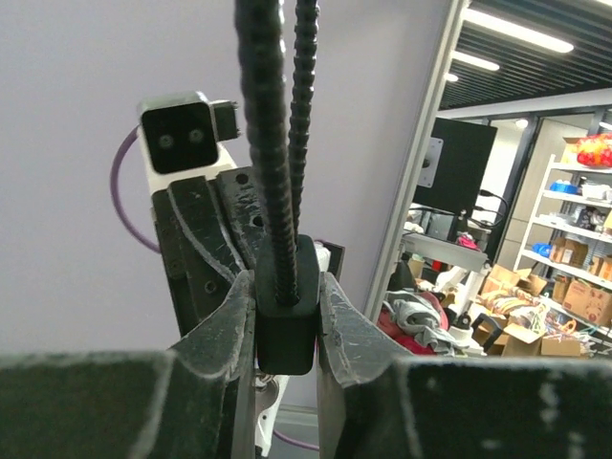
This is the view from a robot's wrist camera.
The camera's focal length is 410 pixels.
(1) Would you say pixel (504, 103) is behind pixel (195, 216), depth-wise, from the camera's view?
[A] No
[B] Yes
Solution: [B] Yes
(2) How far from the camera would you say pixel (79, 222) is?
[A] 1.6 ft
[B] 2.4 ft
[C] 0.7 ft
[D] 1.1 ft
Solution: [B] 2.4 ft
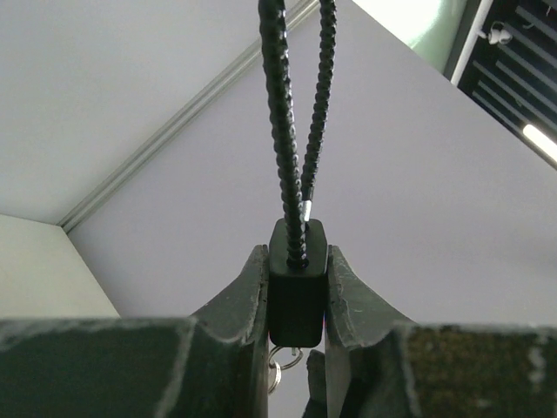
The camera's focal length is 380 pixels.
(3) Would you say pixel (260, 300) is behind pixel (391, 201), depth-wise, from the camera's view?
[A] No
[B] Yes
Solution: [A] No
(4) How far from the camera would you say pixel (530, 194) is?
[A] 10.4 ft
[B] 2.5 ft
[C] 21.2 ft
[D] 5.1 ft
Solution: [B] 2.5 ft
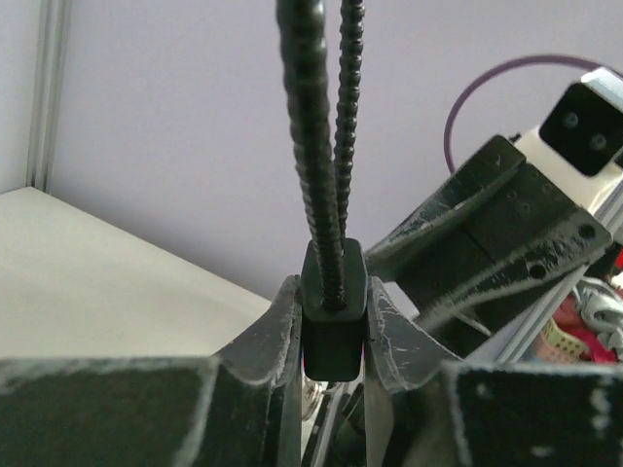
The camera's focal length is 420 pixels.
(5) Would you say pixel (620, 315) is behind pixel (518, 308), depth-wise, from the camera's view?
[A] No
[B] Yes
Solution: [B] Yes
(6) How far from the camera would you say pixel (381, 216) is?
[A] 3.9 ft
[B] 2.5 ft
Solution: [B] 2.5 ft
